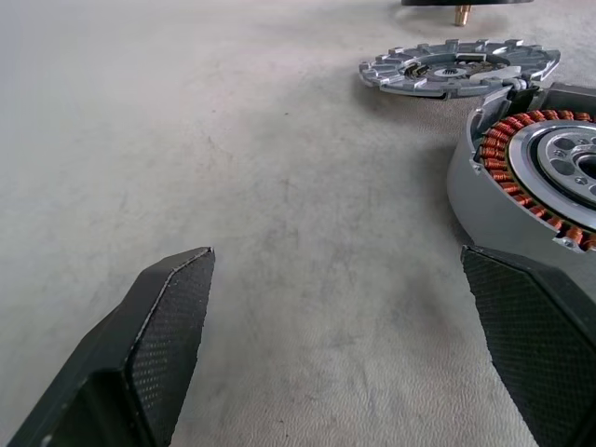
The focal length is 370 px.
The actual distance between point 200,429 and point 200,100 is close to 13.7 cm.
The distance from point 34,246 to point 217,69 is 11.9 cm.
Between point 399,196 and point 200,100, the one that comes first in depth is point 399,196.
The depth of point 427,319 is 9.6 cm.
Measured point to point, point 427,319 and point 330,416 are 3.5 cm apart.
